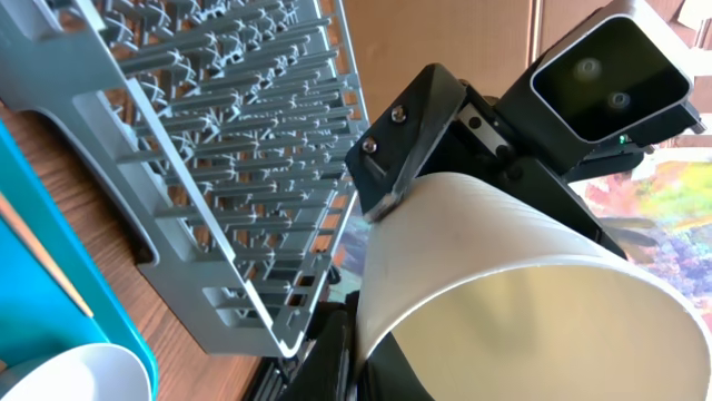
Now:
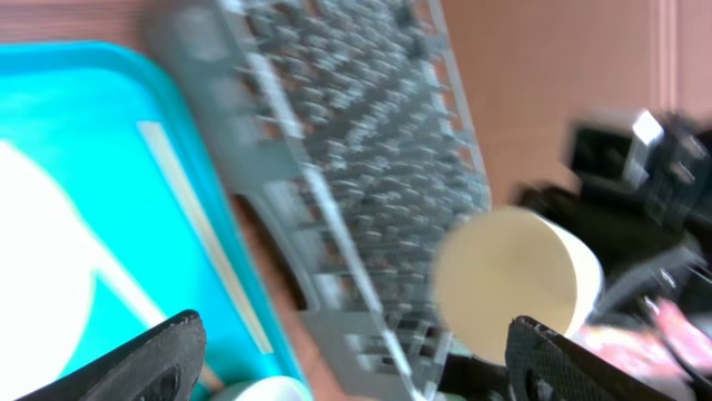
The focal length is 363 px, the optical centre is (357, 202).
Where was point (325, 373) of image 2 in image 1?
[176, 333]
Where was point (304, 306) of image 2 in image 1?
[148, 258]
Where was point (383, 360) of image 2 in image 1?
[247, 313]
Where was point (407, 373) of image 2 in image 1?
[270, 325]
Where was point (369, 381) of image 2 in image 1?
[231, 337]
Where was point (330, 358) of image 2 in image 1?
[183, 315]
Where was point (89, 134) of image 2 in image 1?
out of view
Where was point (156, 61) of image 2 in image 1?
out of view
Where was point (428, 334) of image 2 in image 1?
[302, 284]
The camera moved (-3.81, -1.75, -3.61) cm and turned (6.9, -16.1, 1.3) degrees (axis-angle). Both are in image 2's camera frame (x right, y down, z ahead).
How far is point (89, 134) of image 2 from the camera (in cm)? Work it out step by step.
Same point in image 1: out of view, so can't triangulate
Depth ≈ 25.3 cm
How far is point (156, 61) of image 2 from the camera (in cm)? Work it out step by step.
Same point in image 1: out of view, so can't triangulate
Depth ≈ 29.1 cm
